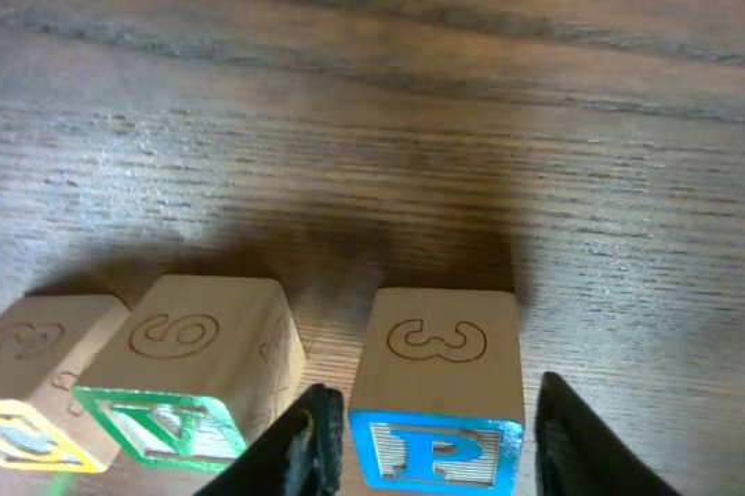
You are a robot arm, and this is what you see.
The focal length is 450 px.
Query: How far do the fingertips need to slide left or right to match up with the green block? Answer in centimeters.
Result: 4.7 left
